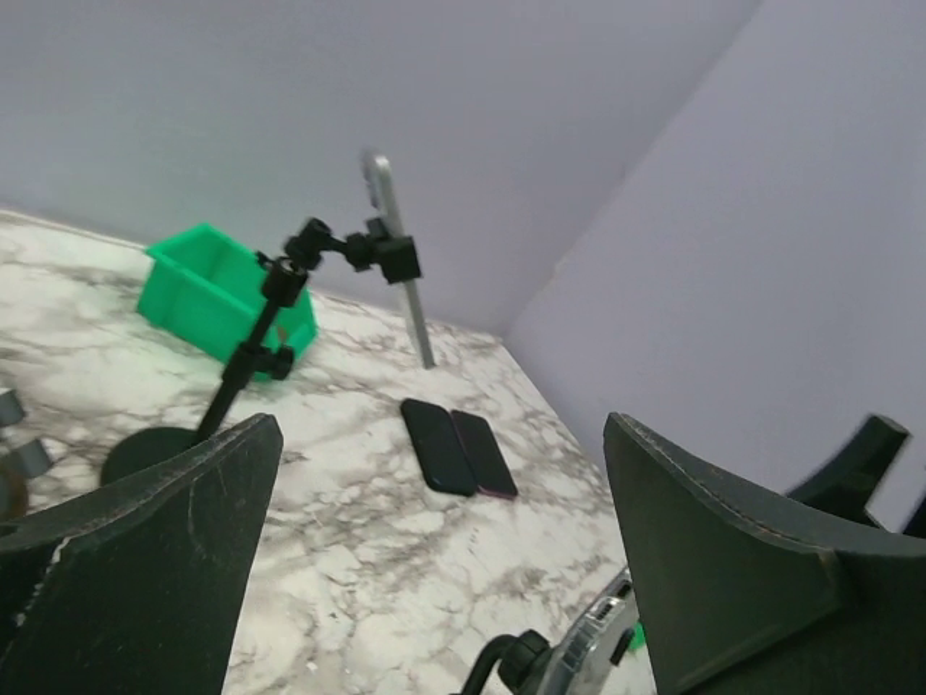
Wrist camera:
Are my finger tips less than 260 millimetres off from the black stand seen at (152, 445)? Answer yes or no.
no
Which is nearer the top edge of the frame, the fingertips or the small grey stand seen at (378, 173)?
The small grey stand seen at (378, 173) is nearer the top of the frame than the fingertips.
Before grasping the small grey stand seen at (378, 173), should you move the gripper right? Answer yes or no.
no
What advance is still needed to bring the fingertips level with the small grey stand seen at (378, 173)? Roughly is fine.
About 214 millimetres along the axis.
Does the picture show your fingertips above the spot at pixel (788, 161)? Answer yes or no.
No.
